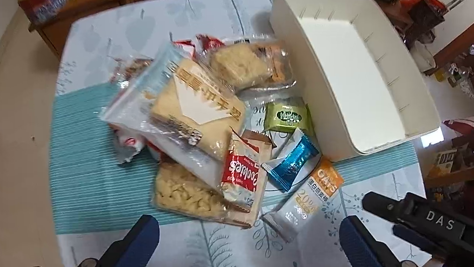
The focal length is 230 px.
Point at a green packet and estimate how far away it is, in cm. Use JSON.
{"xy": [283, 117], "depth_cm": 31.5}
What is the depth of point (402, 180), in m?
0.345
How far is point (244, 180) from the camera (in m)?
0.242
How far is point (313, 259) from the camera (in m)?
0.288
